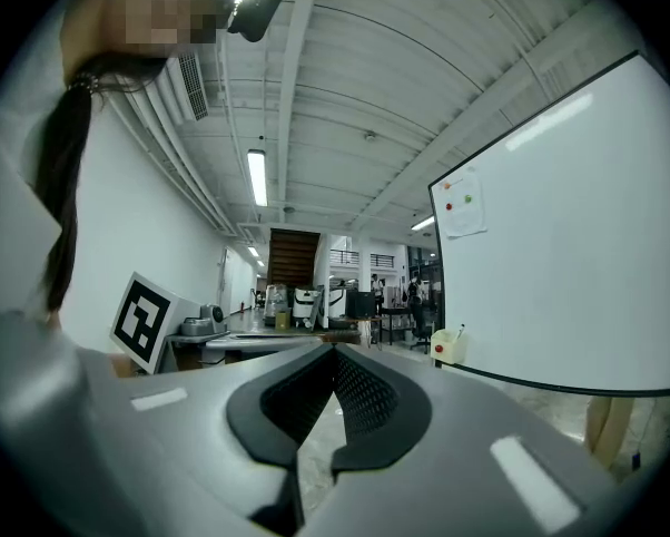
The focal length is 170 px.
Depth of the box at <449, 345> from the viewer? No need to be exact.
0.5 m
